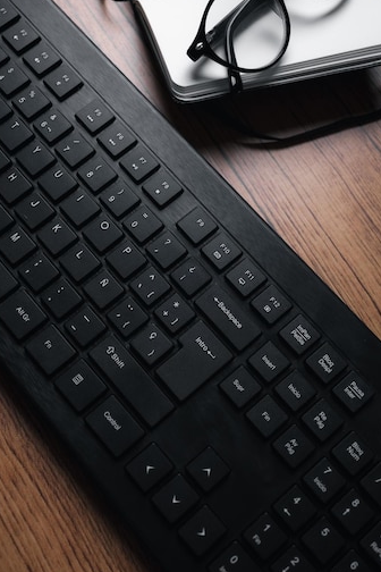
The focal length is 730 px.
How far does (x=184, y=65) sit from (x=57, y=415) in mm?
276

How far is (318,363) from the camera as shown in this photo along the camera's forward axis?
1.47 feet

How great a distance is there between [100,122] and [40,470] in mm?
238

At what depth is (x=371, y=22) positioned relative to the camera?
0.57 m

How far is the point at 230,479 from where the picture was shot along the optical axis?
0.43 meters

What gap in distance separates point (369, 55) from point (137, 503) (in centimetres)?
37

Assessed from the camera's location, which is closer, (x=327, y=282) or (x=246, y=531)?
(x=246, y=531)

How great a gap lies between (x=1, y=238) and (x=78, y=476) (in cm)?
16

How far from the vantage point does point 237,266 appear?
18.7 inches

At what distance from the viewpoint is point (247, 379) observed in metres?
0.45

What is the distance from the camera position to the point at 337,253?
0.52 metres

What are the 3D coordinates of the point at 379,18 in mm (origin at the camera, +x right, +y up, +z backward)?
(149, 210, -570)

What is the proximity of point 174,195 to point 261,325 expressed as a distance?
11 cm

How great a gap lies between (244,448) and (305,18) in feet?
1.13

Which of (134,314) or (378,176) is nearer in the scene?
(134,314)

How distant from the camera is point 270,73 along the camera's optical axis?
55 centimetres

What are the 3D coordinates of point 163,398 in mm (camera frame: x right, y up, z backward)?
(-16, -68, -441)

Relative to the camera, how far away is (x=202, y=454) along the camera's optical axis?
0.43m

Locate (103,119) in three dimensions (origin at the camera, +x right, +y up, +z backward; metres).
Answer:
(-0.06, 0.12, -0.51)

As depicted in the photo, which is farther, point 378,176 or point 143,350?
point 378,176

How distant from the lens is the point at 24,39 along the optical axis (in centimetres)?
53
